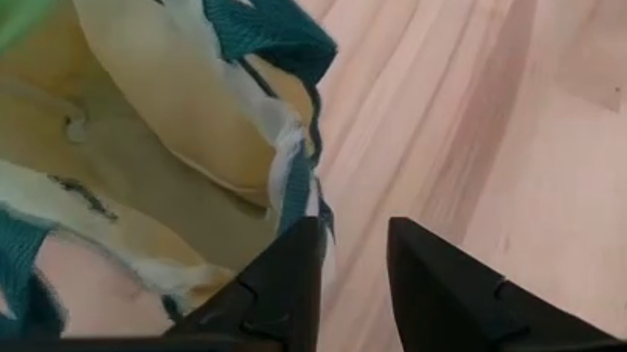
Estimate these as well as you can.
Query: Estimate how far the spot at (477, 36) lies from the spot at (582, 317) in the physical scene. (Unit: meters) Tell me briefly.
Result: Just about 0.197 m.
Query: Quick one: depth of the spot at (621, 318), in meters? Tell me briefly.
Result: Looks like 0.276 m.
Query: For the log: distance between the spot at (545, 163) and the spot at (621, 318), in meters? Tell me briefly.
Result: Around 0.097 m, point to point.
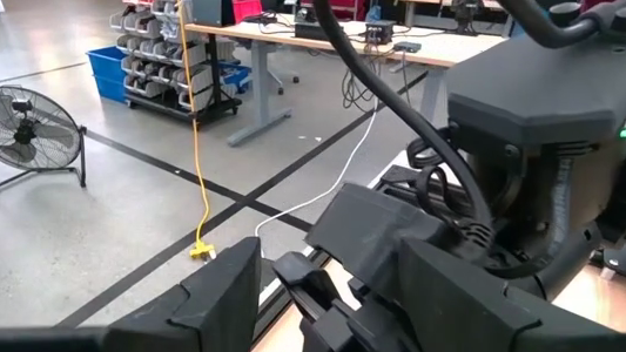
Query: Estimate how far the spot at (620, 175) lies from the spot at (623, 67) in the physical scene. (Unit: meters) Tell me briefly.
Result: Just about 0.066 m.
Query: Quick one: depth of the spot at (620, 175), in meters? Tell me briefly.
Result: Looks like 0.181 m.
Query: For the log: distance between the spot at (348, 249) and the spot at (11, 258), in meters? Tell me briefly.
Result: Around 2.106 m, point to point.
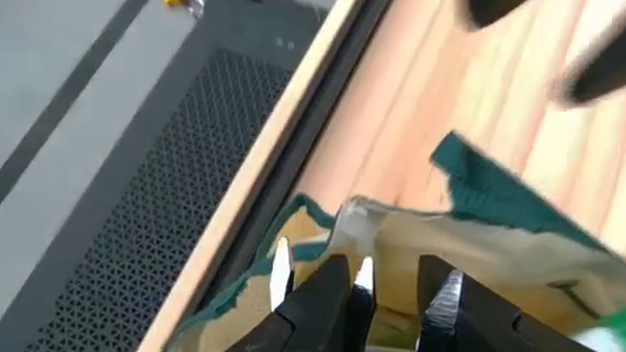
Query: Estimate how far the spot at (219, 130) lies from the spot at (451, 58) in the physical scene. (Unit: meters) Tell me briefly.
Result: Just about 0.281 m.
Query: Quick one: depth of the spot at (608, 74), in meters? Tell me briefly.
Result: Looks like 0.071 m.
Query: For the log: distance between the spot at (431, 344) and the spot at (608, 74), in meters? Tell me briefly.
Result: Around 0.056 m, point to point.
